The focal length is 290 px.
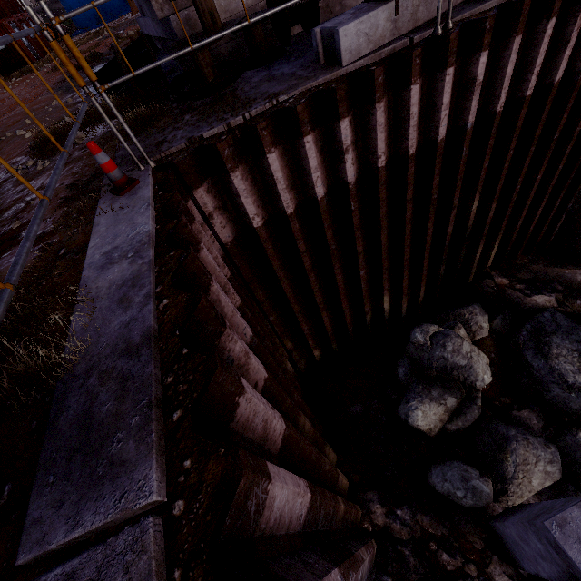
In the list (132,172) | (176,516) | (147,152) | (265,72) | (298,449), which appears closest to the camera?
(176,516)

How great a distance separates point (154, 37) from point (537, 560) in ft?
38.5

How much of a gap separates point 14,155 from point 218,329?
22.2 feet

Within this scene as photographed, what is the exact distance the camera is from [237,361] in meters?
2.23

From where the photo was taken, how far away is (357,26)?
3.42 m

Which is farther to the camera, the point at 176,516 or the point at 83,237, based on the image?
the point at 83,237

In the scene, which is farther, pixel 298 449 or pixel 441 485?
pixel 441 485

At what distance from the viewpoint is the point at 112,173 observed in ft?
9.67

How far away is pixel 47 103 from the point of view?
797 cm

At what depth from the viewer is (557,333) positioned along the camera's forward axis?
20.5 ft

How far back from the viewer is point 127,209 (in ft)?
9.21

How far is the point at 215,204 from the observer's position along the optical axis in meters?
3.77

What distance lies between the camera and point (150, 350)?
5.36ft

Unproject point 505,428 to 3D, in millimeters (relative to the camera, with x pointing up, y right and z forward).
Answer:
(-2454, 3805, 5148)

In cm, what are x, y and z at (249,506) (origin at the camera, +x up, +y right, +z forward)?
(-90, -17, 122)

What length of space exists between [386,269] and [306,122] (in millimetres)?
3467

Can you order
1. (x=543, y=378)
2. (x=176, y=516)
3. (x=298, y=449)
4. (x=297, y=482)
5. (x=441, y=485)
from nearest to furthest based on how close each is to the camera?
(x=176, y=516) → (x=297, y=482) → (x=298, y=449) → (x=441, y=485) → (x=543, y=378)

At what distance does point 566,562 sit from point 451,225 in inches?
196

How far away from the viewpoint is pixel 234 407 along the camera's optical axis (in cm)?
165

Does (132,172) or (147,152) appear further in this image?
(147,152)

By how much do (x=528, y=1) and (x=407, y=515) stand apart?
25.3 feet

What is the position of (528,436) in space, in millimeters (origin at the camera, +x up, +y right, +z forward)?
(-2533, 4143, 5051)

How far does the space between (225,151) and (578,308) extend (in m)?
8.74
